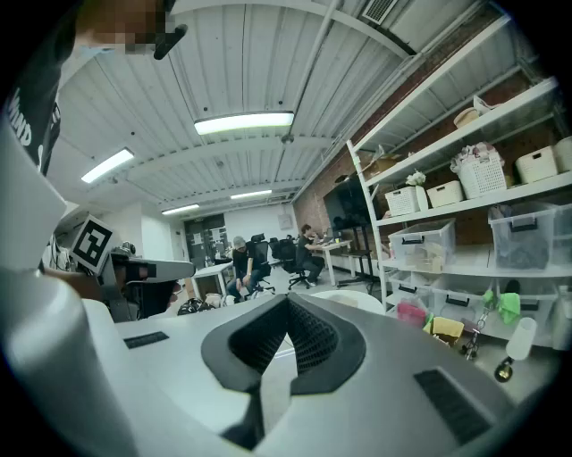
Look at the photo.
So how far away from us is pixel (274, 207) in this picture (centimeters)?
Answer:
494.8 cm
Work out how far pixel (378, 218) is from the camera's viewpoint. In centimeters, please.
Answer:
133.8 cm
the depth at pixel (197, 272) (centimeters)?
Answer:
210.4 cm
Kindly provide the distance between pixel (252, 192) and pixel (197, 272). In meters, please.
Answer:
2.498 m
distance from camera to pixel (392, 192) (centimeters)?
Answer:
99.3 cm
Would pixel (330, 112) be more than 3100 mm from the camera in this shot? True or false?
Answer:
False
